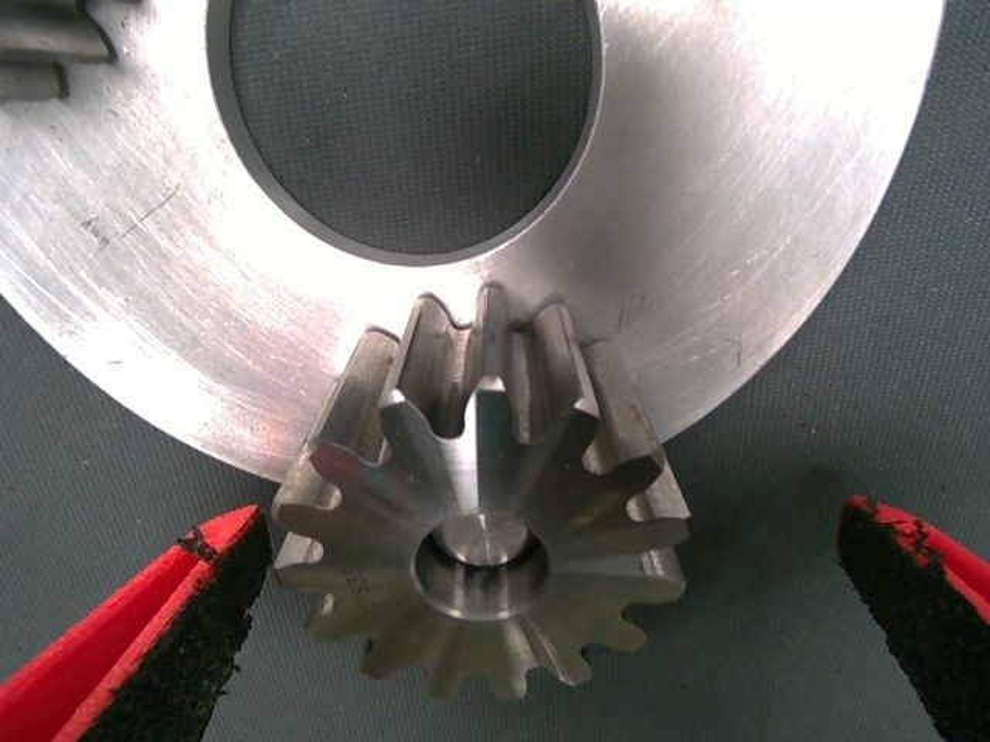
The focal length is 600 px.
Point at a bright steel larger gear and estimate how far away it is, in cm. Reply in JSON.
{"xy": [480, 501], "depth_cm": 7.0}
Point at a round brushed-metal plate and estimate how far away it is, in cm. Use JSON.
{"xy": [716, 197], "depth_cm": 8.3}
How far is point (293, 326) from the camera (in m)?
0.090
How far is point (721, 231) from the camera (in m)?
0.085
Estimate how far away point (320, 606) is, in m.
0.079
